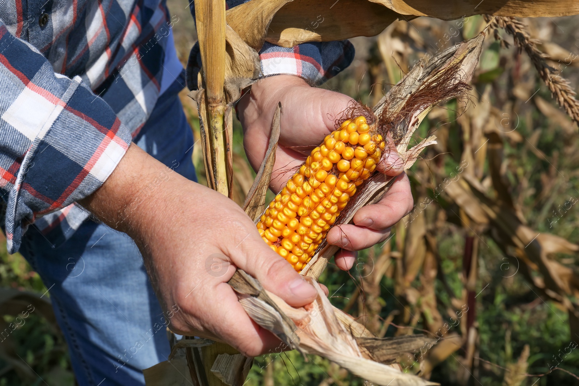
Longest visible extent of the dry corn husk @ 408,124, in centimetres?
23.8 centimeters

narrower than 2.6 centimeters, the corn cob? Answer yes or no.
no

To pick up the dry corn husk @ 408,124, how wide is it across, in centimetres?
5.5 centimeters

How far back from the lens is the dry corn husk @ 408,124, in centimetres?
42.2 centimeters

